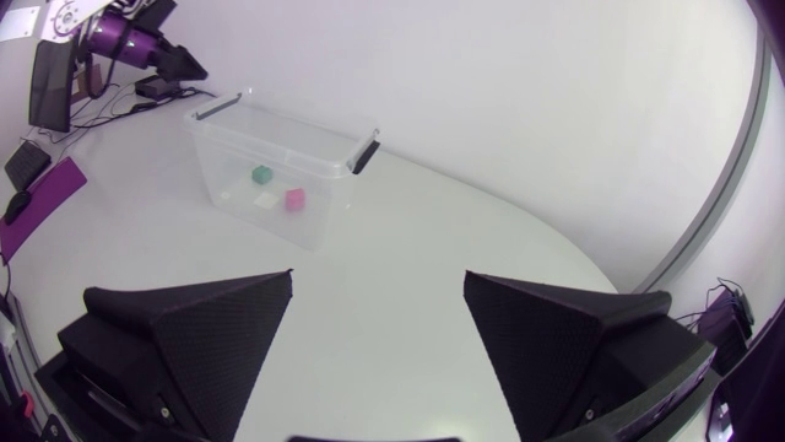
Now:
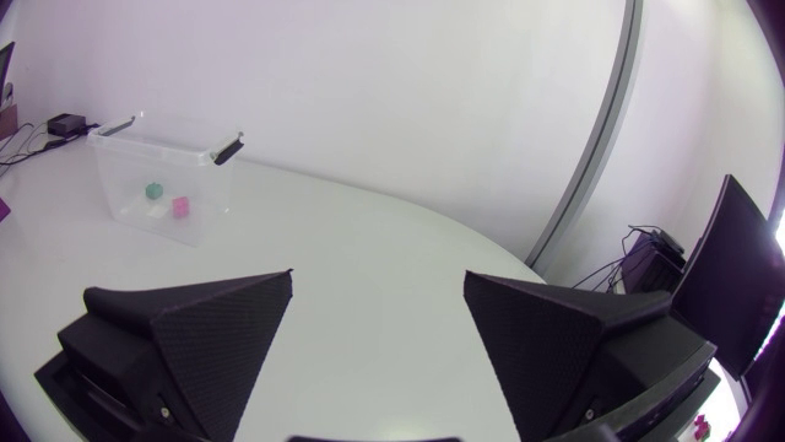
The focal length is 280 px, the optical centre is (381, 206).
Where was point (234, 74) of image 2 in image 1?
[358, 51]
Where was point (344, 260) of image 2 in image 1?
hidden
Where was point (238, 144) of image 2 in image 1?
[375, 144]
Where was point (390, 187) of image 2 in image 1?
[516, 196]
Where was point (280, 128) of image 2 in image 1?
[408, 116]
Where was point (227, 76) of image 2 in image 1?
[350, 53]
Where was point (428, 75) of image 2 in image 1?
[572, 85]
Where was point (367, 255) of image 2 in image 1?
hidden
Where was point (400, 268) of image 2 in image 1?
hidden
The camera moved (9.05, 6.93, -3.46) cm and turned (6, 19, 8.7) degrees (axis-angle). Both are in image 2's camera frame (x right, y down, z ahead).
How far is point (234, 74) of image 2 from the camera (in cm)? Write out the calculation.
Same point in image 1: (358, 51)
Lens distortion: too large to triangulate
Depth by eye ≈ 63.2 cm
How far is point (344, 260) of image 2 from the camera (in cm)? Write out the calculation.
Same point in image 1: hidden, so can't triangulate
Depth by eye ≈ 49.7 cm
